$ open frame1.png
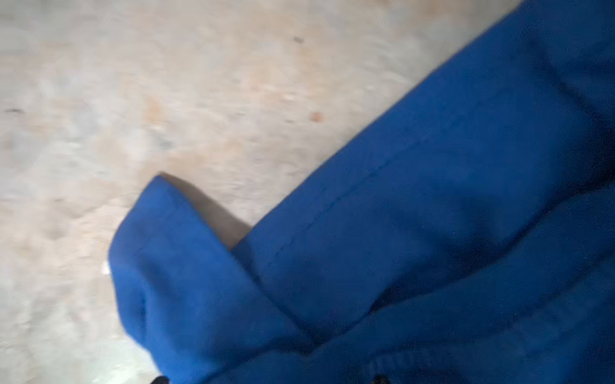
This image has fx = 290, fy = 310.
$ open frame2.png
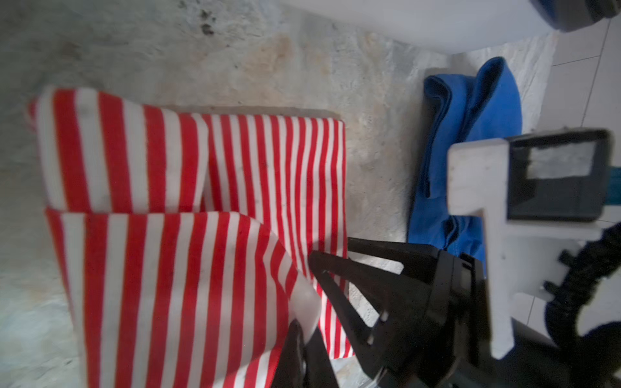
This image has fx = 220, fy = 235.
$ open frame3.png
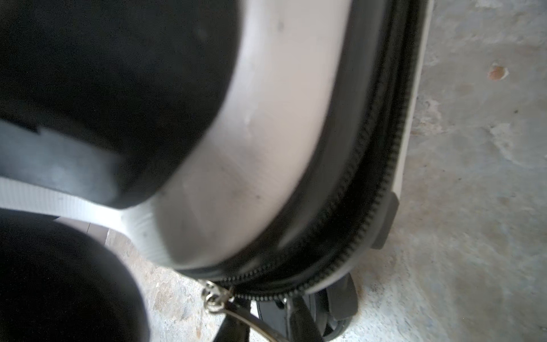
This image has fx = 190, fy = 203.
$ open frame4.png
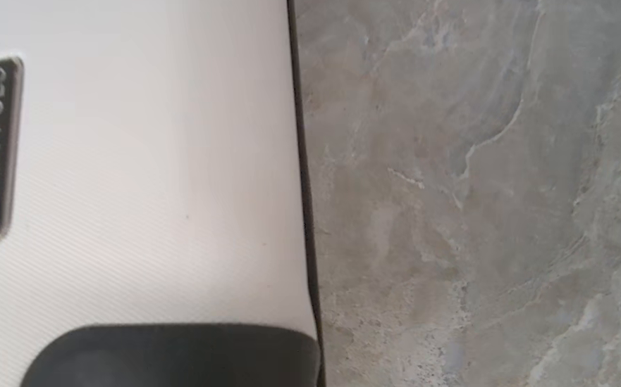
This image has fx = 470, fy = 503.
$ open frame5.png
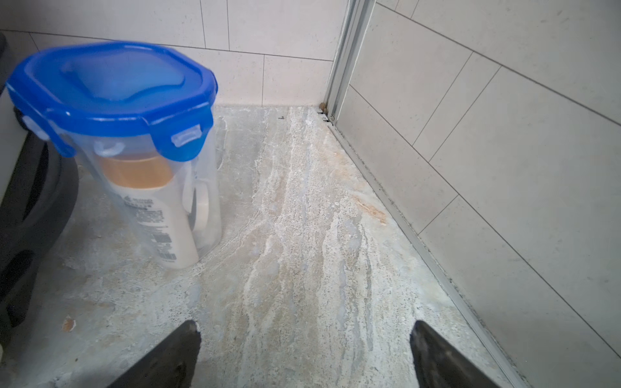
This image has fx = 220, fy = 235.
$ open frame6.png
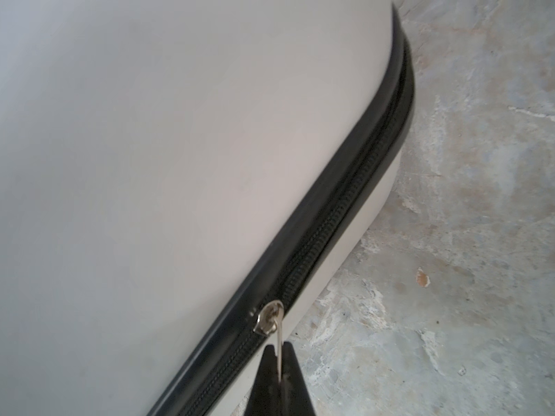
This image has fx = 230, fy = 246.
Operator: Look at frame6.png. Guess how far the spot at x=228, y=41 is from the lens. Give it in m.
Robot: ~0.063 m
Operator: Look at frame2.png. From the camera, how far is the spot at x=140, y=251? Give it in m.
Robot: ~0.104 m
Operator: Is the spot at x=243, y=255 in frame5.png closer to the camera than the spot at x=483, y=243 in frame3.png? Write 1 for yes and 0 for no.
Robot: 0
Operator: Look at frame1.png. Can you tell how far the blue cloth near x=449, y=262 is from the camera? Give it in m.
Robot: ~0.110 m
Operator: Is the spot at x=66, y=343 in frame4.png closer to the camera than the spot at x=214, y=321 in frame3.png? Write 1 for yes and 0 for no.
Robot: 1
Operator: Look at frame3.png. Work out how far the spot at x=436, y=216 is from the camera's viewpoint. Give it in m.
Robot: ~0.120 m
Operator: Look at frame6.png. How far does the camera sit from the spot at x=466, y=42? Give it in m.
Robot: ~0.201 m
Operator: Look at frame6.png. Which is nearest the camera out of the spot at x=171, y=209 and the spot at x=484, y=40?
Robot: the spot at x=171, y=209
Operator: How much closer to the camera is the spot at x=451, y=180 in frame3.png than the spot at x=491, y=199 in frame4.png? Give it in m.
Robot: 0.241 m
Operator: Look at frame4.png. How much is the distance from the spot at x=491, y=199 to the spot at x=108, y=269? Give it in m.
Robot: ~0.300 m
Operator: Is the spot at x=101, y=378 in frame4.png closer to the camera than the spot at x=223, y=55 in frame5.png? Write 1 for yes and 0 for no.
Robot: 1
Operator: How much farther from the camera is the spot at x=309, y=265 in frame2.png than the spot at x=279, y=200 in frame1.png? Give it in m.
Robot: 0.048 m
